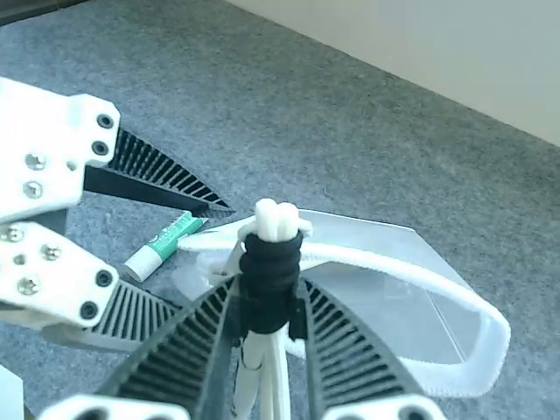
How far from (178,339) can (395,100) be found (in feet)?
1.485

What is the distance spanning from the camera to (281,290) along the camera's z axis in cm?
11.1

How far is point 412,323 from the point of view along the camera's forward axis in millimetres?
283

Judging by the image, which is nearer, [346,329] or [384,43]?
[346,329]

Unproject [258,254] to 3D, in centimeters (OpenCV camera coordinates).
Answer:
(-0.9, 1.2, 10.7)

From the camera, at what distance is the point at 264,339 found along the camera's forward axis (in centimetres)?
12.0

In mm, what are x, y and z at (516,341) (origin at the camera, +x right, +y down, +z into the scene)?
(166, 96, 290)

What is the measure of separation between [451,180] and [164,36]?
1.427 ft

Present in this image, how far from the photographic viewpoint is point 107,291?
0.412 ft

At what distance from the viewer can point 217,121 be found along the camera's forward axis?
1.449 feet

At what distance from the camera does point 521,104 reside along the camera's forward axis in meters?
0.444

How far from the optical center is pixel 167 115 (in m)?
0.445

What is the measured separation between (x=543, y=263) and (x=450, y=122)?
0.195 meters

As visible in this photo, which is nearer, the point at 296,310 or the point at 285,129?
the point at 296,310

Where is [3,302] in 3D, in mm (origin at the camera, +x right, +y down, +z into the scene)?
(-78, 25, 107)

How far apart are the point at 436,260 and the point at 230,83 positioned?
32.2 centimetres

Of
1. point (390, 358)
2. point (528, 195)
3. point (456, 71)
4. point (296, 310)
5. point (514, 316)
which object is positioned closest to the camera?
point (390, 358)

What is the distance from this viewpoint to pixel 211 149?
41.1 cm

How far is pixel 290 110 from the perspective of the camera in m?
0.461

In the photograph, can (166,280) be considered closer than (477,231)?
Yes

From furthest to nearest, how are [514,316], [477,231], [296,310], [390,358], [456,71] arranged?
[456,71]
[477,231]
[514,316]
[296,310]
[390,358]

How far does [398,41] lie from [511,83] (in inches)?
5.59

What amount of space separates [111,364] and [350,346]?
232mm
